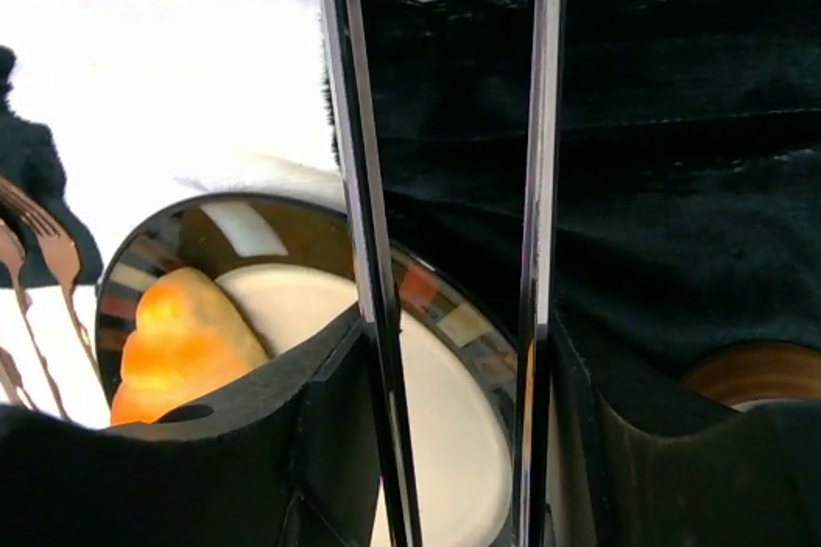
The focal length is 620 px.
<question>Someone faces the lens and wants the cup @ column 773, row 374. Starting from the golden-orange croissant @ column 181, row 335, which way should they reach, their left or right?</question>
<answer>left</answer>
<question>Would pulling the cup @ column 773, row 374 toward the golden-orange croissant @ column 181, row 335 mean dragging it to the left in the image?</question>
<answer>yes</answer>
